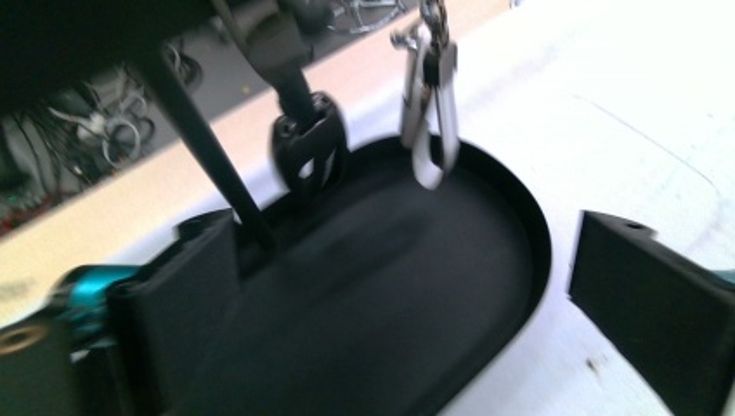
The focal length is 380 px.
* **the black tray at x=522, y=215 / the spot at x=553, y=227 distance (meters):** 0.025
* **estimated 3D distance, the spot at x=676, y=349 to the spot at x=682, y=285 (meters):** 0.012
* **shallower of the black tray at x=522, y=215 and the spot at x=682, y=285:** spot at x=682, y=285
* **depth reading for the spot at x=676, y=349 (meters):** 0.068
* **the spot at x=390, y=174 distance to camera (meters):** 0.278
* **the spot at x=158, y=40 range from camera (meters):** 0.098
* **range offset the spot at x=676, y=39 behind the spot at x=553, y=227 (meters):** 0.081
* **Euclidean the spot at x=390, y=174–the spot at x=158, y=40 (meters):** 0.195
